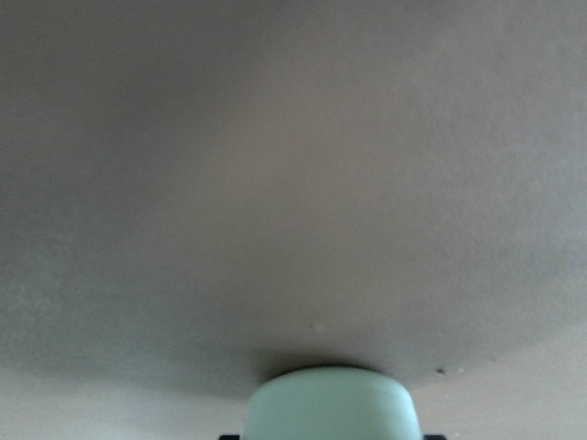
<question>The surface at (570, 164) and the surface at (12, 357): how much farther off is the second one?</question>
<answer>6.3 centimeters</answer>
<question>The surface at (430, 149) and the surface at (553, 259): how much farther off is the second one?</question>
<answer>2.5 centimeters</answer>
<question>The surface at (295, 299) and the surface at (257, 349): how much farther off is the second one?</question>
<answer>2.4 centimeters</answer>
<question>Depth estimate for the surface at (290, 246), please.</question>
<answer>8.7 centimeters</answer>
<question>Can you estimate how far the surface at (570, 164) is from the surface at (295, 299)?</question>
<answer>6.4 centimeters</answer>
<question>Measure how far the surface at (257, 349) and the surface at (430, 149) are from each other.</question>
<answer>8.6 centimeters</answer>
<question>distance from the surface at (12, 357) to the surface at (553, 259)?</question>
<answer>15.5 centimeters</answer>
